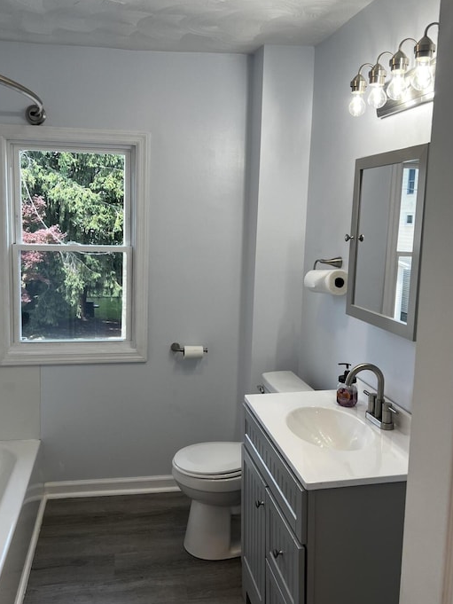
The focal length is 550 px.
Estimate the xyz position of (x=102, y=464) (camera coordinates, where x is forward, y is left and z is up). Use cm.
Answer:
(316, 72, -93)

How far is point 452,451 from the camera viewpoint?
0.83 metres

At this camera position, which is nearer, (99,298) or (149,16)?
(149,16)

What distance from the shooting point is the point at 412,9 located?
6.25 ft

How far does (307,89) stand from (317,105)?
13 centimetres

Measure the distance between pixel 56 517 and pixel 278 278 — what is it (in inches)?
68.5

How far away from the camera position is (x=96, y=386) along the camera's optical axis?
3.08 metres

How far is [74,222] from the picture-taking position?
297 centimetres

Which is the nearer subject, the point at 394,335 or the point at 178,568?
the point at 394,335

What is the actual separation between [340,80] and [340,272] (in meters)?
0.89

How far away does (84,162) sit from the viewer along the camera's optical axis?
294 cm

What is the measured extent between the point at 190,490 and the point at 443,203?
205cm

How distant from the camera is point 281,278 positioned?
2968 millimetres

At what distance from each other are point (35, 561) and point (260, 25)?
2.68 m

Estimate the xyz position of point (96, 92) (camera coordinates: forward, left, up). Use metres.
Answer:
(2.82, 0.68, 1.10)

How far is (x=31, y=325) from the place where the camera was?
302 centimetres

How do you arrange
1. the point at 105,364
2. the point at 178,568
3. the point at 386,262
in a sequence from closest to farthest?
the point at 386,262 → the point at 178,568 → the point at 105,364

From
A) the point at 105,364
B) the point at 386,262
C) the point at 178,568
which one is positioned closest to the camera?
the point at 386,262

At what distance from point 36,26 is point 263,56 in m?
1.11

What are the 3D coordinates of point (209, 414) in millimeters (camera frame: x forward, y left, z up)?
(3241, 100, -660)

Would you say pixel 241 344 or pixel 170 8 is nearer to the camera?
pixel 170 8

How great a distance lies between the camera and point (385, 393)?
2.15 m

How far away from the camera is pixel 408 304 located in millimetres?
1904
